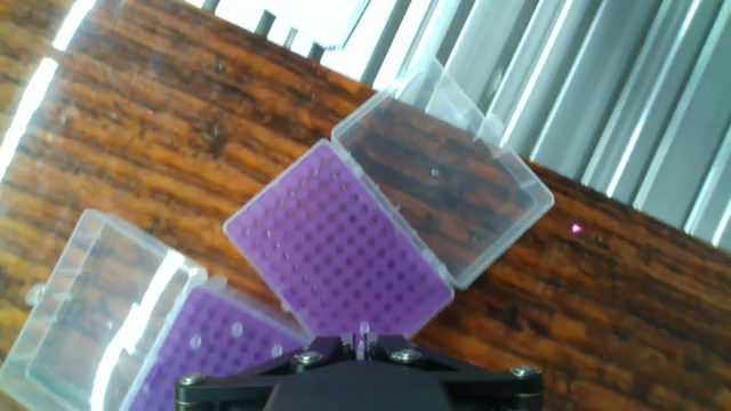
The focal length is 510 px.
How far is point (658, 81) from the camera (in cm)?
35.4
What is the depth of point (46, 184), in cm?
35.2
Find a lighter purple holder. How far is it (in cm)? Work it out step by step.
Pixel: (336, 258)
Opposite edges: (285, 307), (389, 218)
Apparent size = √((389 - 285)² + (307 - 218)²) = 137 px
Real size ≈ 8.1 cm
Depth = focal length × real size / apparent size = 510 × 8.1 / 137 = 30.2 cm
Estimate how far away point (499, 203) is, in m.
0.349
